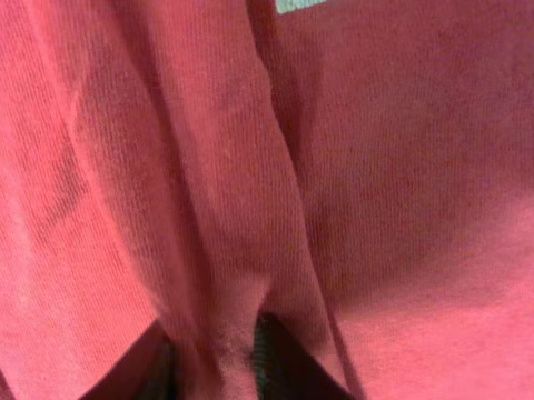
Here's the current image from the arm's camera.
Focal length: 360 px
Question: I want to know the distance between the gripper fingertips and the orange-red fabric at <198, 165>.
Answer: About 4.5 centimeters from the orange-red fabric at <198, 165>.

